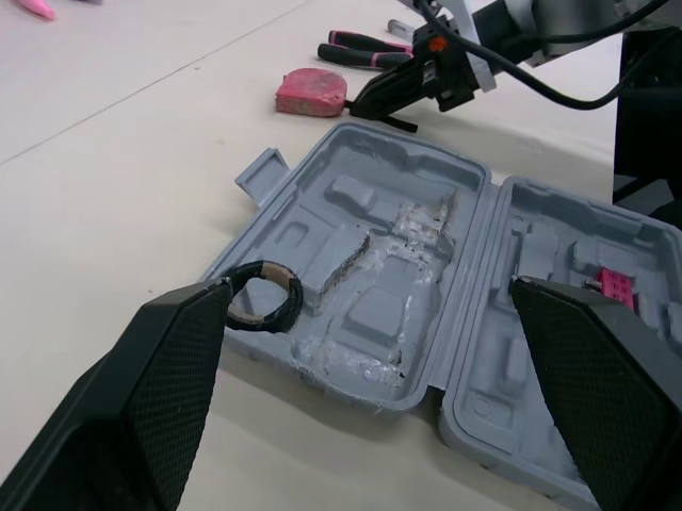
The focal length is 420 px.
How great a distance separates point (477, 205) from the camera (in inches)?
10.64

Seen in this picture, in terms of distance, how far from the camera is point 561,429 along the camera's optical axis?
8.1 centimetres

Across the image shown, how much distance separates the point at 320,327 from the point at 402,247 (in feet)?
0.248

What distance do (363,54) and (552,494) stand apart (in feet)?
1.330

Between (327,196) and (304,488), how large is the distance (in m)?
0.168

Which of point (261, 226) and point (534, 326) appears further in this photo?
point (261, 226)

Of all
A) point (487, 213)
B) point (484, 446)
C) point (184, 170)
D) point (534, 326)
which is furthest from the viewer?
point (184, 170)

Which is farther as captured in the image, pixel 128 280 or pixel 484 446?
pixel 128 280

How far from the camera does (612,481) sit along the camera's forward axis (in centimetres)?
6.7

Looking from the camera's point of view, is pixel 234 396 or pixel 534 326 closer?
pixel 534 326

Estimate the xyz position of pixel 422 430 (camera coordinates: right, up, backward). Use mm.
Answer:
(38, -79, -187)

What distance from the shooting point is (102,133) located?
0.322m

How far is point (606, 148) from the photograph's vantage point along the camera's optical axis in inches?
14.70

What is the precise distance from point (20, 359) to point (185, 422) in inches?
6.76

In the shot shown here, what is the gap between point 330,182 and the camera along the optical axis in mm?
285

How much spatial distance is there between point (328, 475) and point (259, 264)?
108mm

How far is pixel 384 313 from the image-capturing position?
0.721 feet

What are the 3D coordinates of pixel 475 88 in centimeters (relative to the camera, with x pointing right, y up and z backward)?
(10.6, 12.7, -32.1)

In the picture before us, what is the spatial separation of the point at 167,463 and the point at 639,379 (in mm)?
74

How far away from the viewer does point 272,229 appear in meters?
0.249

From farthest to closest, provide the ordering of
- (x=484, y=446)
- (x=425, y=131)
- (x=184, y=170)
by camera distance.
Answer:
(x=425, y=131)
(x=184, y=170)
(x=484, y=446)

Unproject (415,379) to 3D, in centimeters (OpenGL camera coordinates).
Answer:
(3.5, -5.7, -18.9)

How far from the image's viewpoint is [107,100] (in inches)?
13.95
